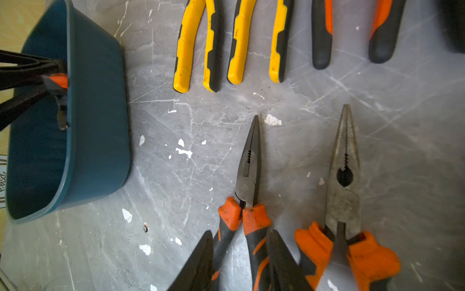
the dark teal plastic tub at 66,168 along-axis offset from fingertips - 5.6 centimetres
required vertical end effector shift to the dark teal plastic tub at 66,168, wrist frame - 0.8 centimetres up
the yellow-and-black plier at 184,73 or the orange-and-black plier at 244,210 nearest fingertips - The orange-and-black plier
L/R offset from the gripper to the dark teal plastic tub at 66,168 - 15.0 centimetres to the left
